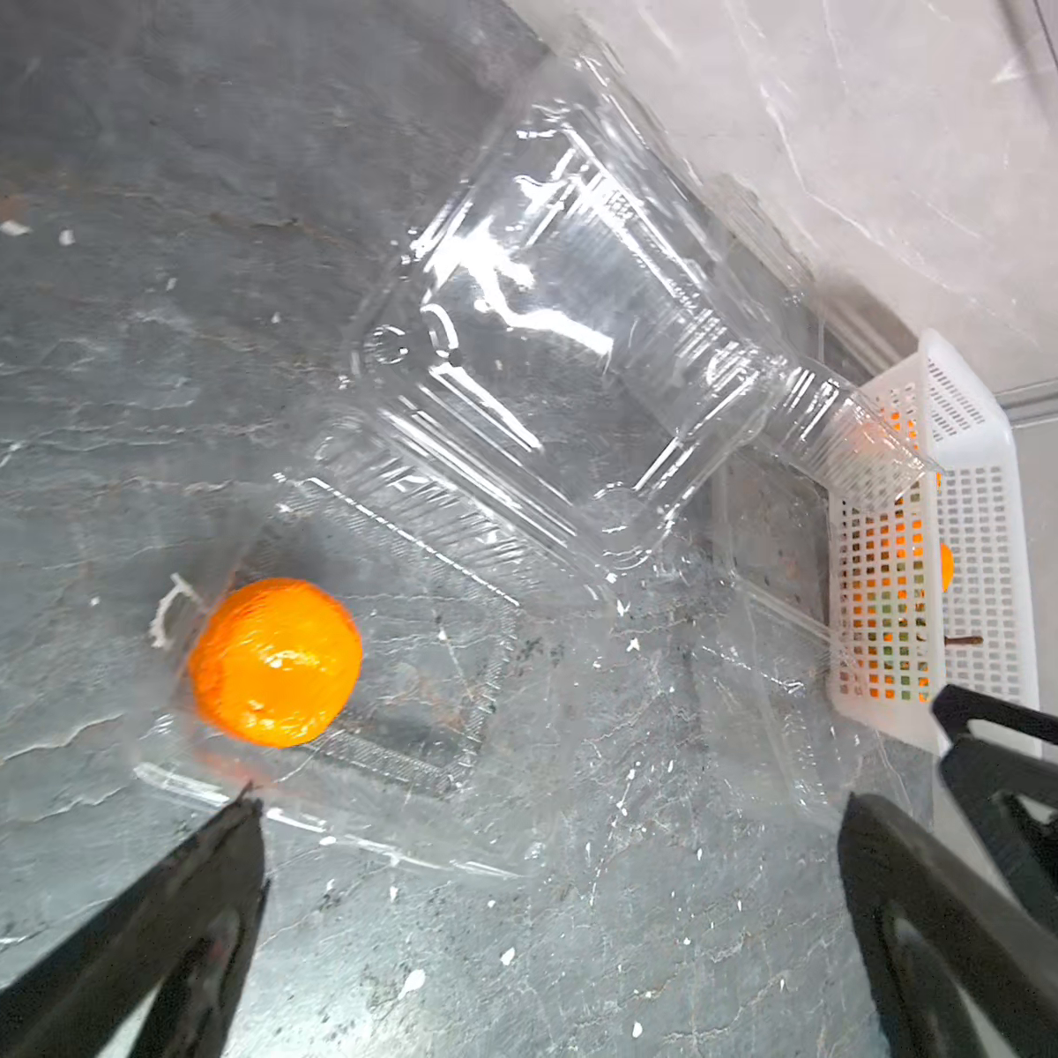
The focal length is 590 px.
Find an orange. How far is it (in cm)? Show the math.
Location: (274, 659)
Endpoints: (205, 626), (348, 698)
Size in the image = sqrt((348 - 205)^2 + (698 - 626)^2) = 160 px
Actual size: about 5.4 cm
Depth = focal length * actual size / size in the image = 590 * 5.4 / 160 = 19.9 cm
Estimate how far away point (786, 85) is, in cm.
42.3
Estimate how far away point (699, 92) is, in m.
0.44
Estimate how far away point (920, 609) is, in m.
0.47
